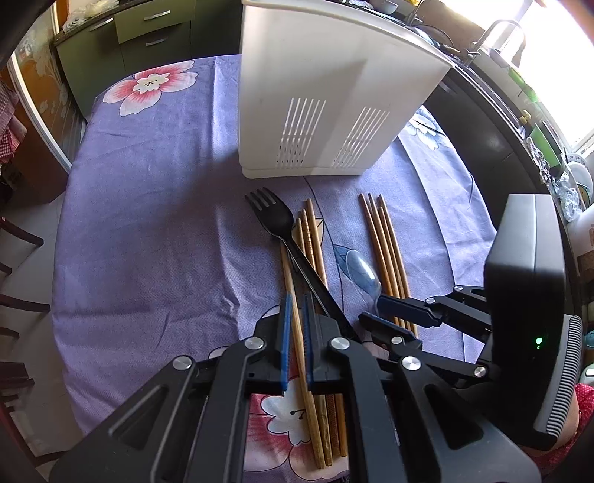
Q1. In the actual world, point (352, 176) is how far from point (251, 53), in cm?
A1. Best guess: 17.0 centimetres.

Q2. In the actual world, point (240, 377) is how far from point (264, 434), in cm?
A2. Best guess: 12.9 centimetres.

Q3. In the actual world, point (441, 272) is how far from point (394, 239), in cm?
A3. Best guess: 7.4 centimetres.

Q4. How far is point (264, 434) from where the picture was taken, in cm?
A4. It's 13.2 centimetres away.

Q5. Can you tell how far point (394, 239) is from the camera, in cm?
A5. Somewhere near 21.3 centimetres.

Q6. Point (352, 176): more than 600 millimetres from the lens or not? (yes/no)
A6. no

